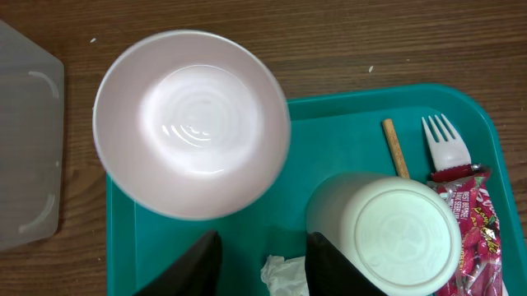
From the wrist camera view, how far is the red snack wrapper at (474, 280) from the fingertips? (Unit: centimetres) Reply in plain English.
Measured from the fingertips, the red snack wrapper at (474, 280) is 16.4 centimetres away.
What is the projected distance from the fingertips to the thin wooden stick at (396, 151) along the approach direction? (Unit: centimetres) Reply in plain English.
The remaining forward travel before the fingers are even with the thin wooden stick at (396, 151) is 11.6 centimetres.
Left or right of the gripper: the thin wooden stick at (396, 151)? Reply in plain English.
Relative to the gripper, the thin wooden stick at (396, 151) is on the right.
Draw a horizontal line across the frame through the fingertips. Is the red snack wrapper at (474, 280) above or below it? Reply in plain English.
The red snack wrapper at (474, 280) appears below the fingertips in the frame.
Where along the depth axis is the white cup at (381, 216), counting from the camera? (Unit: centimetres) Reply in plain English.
The z-distance from the camera to the white cup at (381, 216) is 12.7 centimetres.
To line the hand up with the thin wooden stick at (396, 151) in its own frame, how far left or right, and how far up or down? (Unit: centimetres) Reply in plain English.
The in-plane displacement from the gripper axis to the thin wooden stick at (396, 151) amounts to 10.4 centimetres right and 2.2 centimetres down.
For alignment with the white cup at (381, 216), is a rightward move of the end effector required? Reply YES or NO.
YES.
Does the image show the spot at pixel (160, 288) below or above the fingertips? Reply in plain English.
In the image, the spot at pixel (160, 288) is below the fingertips.
